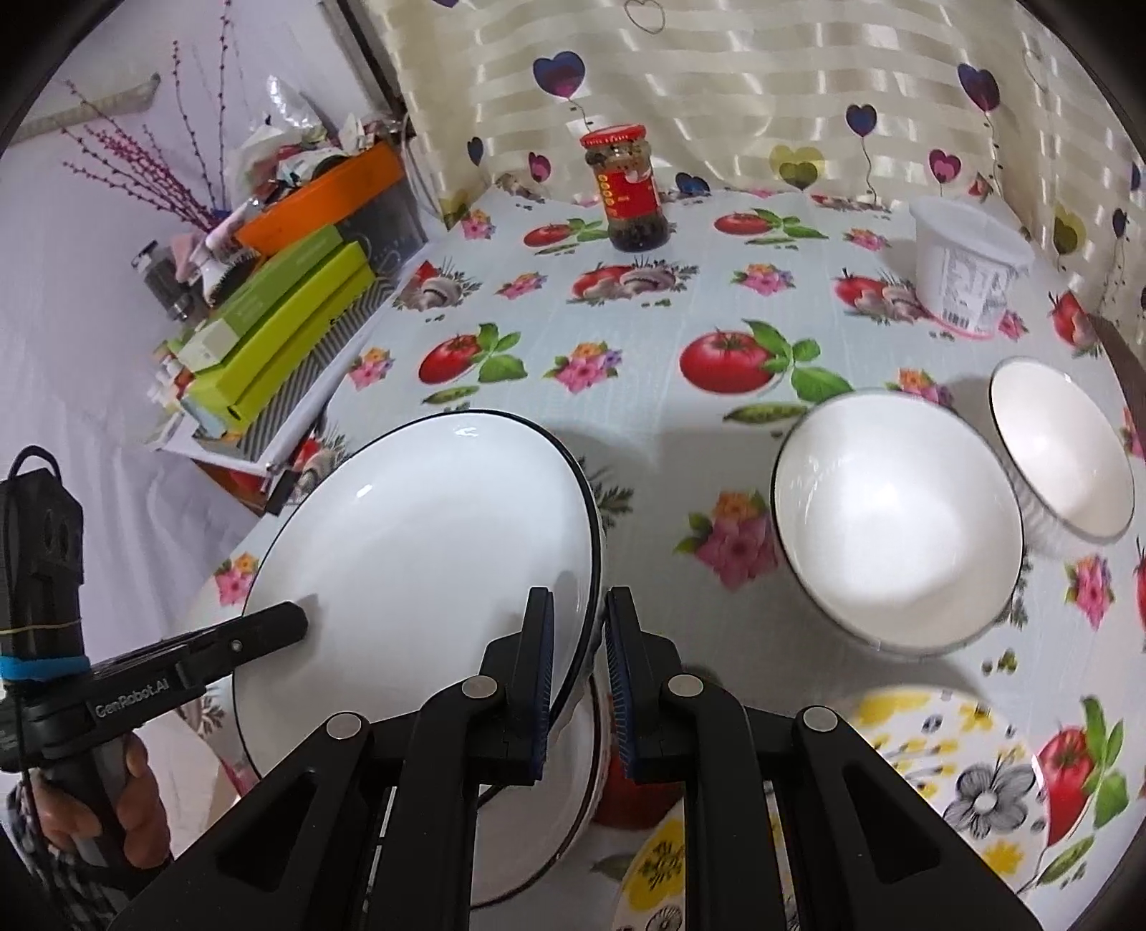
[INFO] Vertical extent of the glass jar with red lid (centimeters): 12.8
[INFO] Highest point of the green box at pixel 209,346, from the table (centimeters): 13.9
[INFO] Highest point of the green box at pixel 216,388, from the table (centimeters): 9.9
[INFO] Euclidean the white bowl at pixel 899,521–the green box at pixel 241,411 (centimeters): 58.8
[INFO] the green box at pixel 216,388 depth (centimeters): 35.8
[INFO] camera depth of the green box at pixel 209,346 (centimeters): 34.5
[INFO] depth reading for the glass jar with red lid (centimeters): 32.6
